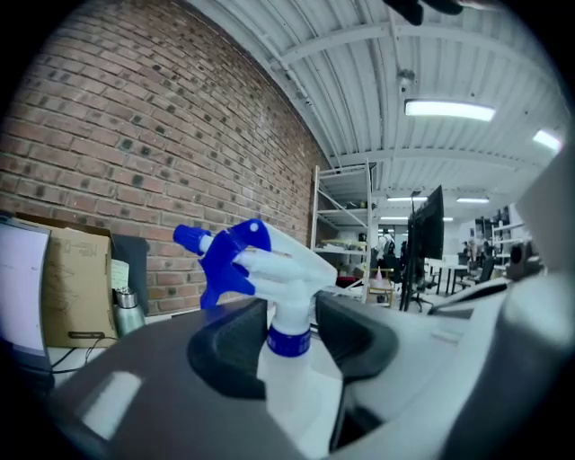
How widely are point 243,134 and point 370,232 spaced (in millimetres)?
1276

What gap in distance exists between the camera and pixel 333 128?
1.783 m

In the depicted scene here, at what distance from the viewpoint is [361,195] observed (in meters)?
1.842

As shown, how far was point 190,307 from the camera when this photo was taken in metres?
0.492

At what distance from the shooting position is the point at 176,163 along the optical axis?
434mm

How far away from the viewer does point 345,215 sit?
1.426 metres

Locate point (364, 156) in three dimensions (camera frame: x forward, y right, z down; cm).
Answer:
(221.7, 144.2, -140.5)

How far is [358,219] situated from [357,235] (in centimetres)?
39.5

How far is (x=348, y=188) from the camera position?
1.684 meters

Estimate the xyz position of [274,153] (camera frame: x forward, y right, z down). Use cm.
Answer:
(96.3, -11.1, -59.5)

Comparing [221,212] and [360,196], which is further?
[360,196]

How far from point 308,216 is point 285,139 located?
81.6 cm

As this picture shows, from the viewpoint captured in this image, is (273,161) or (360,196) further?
(360,196)

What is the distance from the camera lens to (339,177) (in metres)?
1.463

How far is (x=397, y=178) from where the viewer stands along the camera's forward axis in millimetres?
2826

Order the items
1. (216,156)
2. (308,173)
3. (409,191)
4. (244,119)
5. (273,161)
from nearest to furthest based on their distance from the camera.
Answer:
(216,156) → (244,119) → (273,161) → (308,173) → (409,191)

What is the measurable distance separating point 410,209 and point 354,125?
12.168 ft
